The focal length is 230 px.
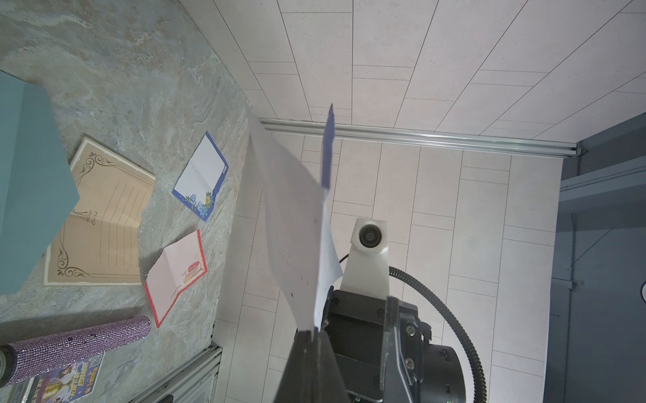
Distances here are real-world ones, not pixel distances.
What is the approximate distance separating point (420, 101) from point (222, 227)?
60.7cm

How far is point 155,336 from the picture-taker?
0.467 metres

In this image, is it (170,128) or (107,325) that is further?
(170,128)

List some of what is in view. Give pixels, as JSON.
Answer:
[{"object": "envelope", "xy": [290, 216]}, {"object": "paper", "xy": [328, 149]}]

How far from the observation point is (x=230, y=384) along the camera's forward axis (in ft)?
2.361

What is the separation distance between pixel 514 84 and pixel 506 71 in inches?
1.75

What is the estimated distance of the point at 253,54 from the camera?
19.78 inches

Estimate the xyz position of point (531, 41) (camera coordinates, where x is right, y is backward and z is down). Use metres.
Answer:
(0.355, -0.367, -0.261)

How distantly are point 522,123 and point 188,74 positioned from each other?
0.775 metres

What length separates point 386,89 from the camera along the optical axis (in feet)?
1.746

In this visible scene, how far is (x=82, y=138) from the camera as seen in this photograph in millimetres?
299

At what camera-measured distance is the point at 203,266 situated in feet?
1.861

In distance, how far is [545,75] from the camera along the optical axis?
1.379 ft

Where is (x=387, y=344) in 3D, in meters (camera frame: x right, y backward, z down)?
(0.056, -0.170, 0.094)

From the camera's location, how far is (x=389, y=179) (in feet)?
2.277

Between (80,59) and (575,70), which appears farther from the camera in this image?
(575,70)

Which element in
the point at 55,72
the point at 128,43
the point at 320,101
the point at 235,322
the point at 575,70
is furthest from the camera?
the point at 235,322

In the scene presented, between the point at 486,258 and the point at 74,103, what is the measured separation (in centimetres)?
89.5
